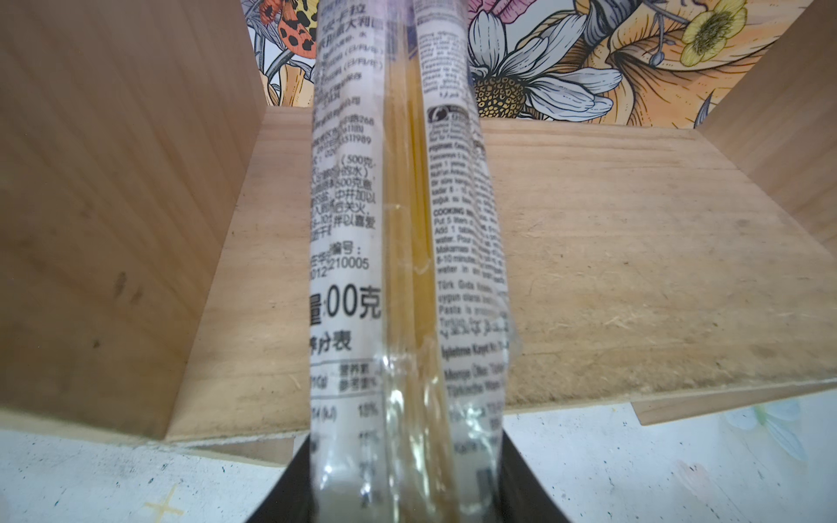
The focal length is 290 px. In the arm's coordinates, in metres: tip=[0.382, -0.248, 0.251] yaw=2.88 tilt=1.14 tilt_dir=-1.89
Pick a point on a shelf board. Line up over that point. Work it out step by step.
Shelf board: at (672, 284)
Spot straight below the gripper: (399, 433)
Gap right in the image ≈ 0.152 m
Gap up in the image ≈ 0.069 m
Image right, in the arm's axes = (cos(yaw), sin(yaw)) = (cos(2.88), sin(2.88)) = (-0.966, 0.259)
Image up, in the arm's axes = (-sin(yaw), cos(yaw)) = (-0.259, -0.966)
Move = gap right * image right + gap up * image up = 0.152 * (-0.966, 0.259) + 0.069 * (-0.259, -0.966) = (-0.165, -0.027) m
Goal = tip + move = (0.382, -0.248) + (-0.165, -0.027) = (0.217, -0.275) m
Length of the move = sqrt((-0.165)^2 + (-0.027)^2) = 0.167 m
Lined up to begin with (within 0.02 m)? 0.167 >= 0.02, so no
